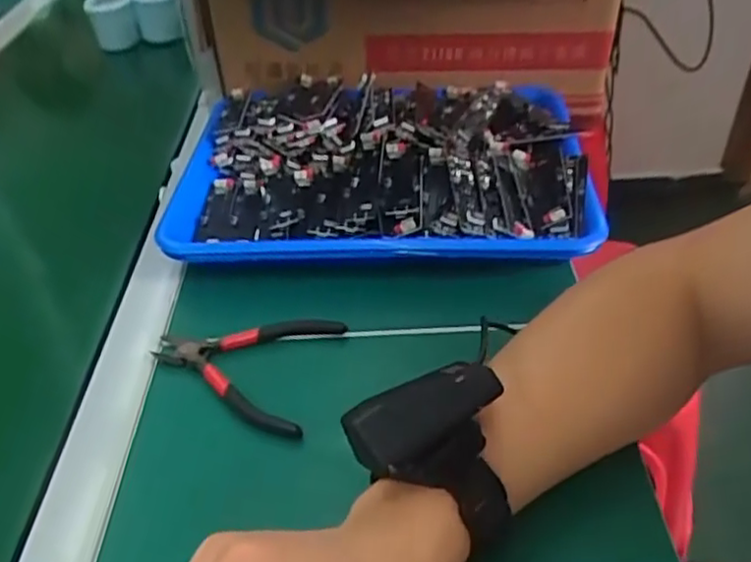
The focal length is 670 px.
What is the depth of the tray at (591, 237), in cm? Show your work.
Edge pixels: (157, 226), (607, 220)
Actual size across the view ≈ 38.1 cm
Size in pixels = √((607 - 157)² + (226 - 220)²) = 450 px
Depth = focal length · actual size / size in pixels = 670 · 38.1 / 450 = 56.7 cm
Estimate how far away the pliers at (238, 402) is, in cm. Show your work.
Edge pixels: (151, 353), (347, 327)
Actual size across the view ≈ 12.8 cm
Size in pixels = √((347 - 151)² + (353 - 327)²) = 198 px
Depth = focal length · actual size / size in pixels = 670 · 12.8 / 198 = 43.3 cm
